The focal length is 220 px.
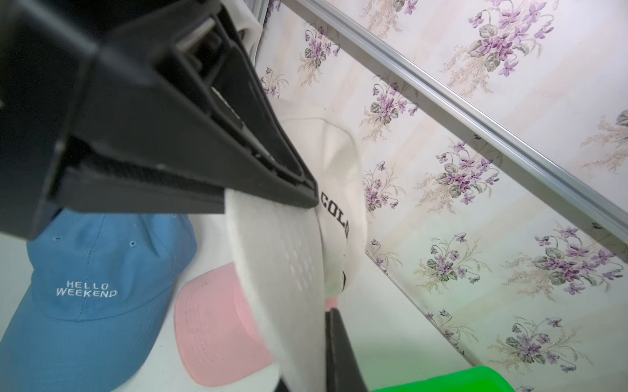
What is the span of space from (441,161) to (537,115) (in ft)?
0.525

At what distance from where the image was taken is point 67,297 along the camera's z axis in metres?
0.240

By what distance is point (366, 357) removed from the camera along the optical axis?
417mm

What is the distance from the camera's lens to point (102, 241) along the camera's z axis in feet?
0.815

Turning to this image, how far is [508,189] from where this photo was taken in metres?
0.429

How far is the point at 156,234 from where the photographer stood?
29.5 centimetres

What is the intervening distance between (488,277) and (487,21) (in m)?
0.472

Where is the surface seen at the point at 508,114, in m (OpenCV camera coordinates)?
(0.349, -0.136, 0.398)

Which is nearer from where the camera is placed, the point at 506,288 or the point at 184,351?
the point at 184,351

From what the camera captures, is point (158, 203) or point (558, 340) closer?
point (158, 203)

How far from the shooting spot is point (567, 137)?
0.365 m

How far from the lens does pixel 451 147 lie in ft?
1.521

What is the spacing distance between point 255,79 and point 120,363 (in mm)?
350

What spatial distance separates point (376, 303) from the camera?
0.509 metres

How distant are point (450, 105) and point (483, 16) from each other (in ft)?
0.481

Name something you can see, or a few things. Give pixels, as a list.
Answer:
- stiff brim [279, 264]

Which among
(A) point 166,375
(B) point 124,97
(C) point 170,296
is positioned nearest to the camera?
(B) point 124,97

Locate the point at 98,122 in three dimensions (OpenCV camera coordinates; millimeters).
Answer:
(-40, -12, 41)
